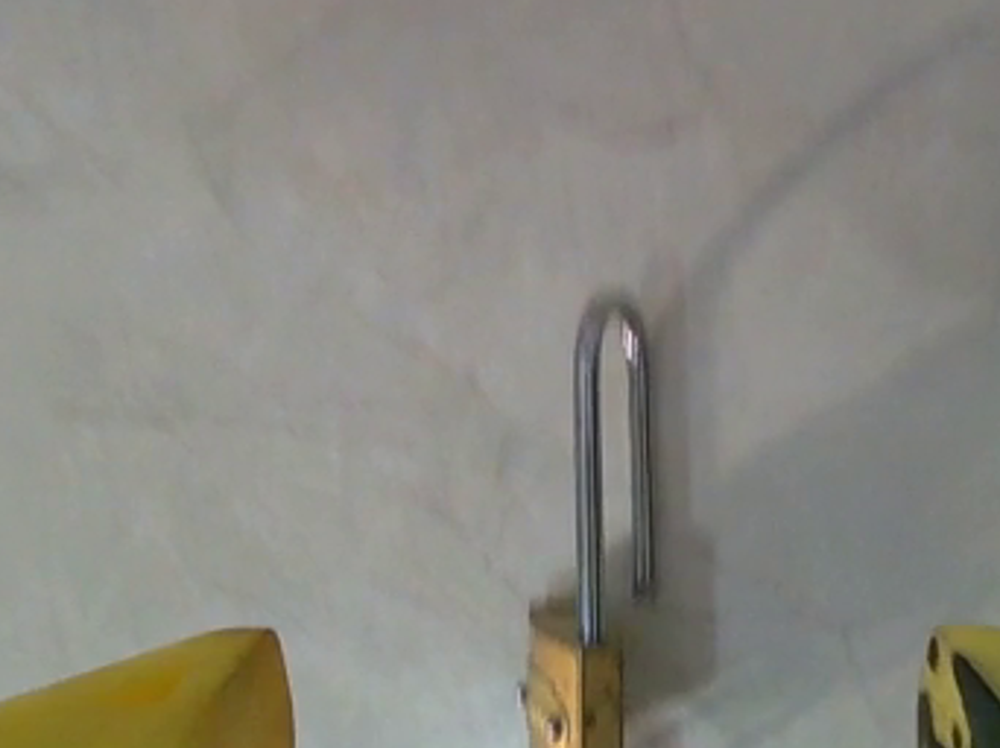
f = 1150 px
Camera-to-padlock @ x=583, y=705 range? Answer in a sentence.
The camera is separated from the padlock @ x=583, y=705 by 17.4 centimeters.
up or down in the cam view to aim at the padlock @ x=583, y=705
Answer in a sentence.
The gripper, to aim squarely at the padlock @ x=583, y=705, must move in the image down.
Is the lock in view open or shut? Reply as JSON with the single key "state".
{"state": "open"}
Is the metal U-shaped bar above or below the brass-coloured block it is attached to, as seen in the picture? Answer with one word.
Above
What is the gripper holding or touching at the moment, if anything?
The gripper does not appear to be holding anything, as its yellow fingers are apart with clear space on both sides of the object between them.
